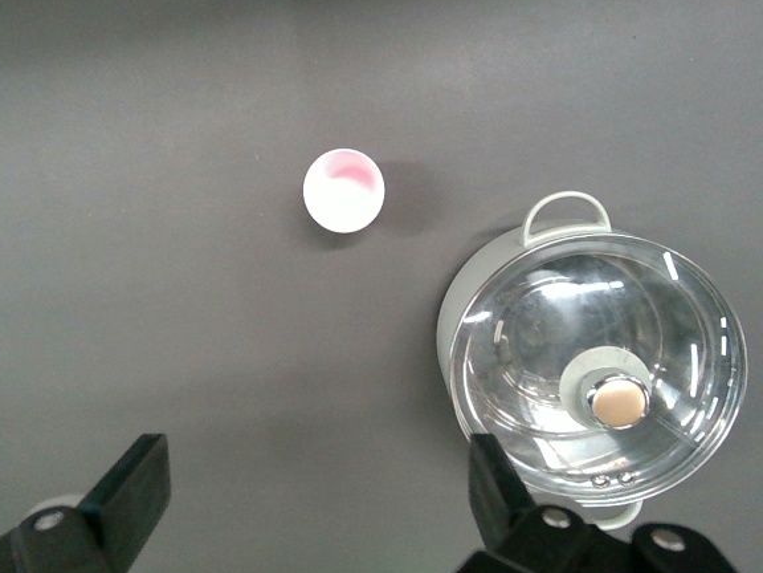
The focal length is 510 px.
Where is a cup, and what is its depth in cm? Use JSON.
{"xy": [342, 189], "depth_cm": 52.3}
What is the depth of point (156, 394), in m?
0.623
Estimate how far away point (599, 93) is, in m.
0.517
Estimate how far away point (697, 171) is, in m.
0.519
